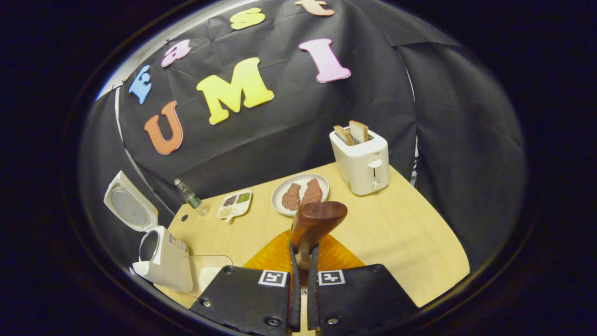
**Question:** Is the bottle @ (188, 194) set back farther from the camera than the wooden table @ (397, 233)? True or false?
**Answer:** True.

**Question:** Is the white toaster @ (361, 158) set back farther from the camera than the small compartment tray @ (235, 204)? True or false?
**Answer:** False.

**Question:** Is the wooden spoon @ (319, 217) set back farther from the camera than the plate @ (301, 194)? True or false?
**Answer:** False.

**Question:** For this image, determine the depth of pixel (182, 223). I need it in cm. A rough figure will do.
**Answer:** The depth is 58 cm.

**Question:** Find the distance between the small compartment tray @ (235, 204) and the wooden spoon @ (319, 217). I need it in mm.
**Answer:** Roughly 597 mm in a straight line.

